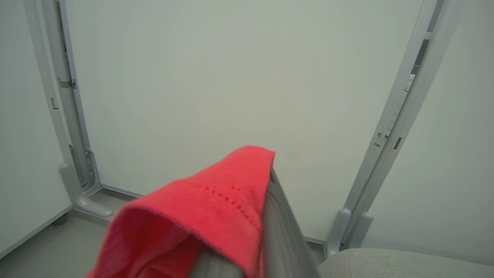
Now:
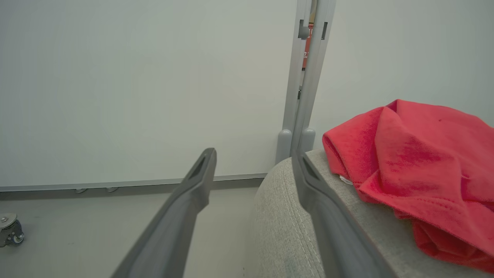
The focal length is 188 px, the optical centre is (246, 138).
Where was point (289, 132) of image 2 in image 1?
[349, 212]
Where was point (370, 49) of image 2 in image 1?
[439, 163]
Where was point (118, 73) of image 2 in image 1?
[231, 139]
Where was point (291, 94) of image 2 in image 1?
[357, 183]
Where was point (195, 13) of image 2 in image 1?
[297, 114]
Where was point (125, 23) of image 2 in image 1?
[247, 111]
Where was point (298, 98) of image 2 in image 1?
[363, 187]
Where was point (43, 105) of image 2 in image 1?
[174, 146]
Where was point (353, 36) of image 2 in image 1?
[424, 150]
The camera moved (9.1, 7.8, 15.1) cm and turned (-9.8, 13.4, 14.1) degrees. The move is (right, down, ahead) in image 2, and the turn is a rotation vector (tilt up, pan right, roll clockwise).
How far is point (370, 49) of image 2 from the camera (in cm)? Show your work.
Match in image 1: (439, 163)
Lens distortion: too large to triangulate
Estimated depth ≈ 44.8 cm
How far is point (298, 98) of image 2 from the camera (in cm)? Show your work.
Match in image 1: (363, 187)
Lens distortion: small
Without the rotation = (363, 187) rotated by (9.8, -13.4, -14.1) degrees = (311, 130)
Shift in y = 130 − 98 = 32 px
Pixels from centre = 130 − 138 = -8 px
Depth = (focal length × move down − pixels from centre × move ahead) ÷ shift = (188 × 7.8 − (-8) × 15.1) ÷ 32 = (1466.4 − (-120.8)) ÷ 32 = 1587.2 ÷ 32 = 49.6 cm
